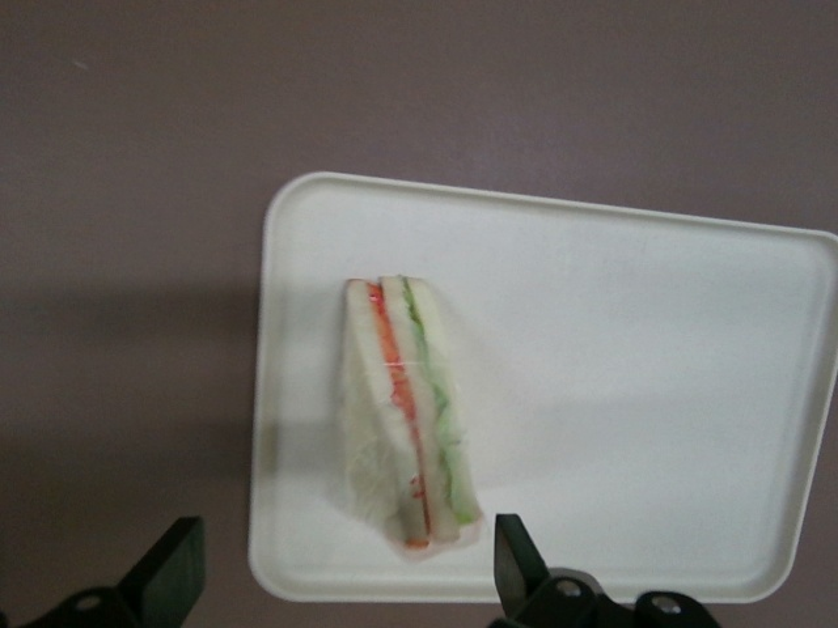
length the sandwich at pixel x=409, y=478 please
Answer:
5.8in
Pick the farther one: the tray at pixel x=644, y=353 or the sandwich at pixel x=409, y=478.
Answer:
the tray
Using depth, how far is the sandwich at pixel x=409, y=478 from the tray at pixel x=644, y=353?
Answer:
7.4in
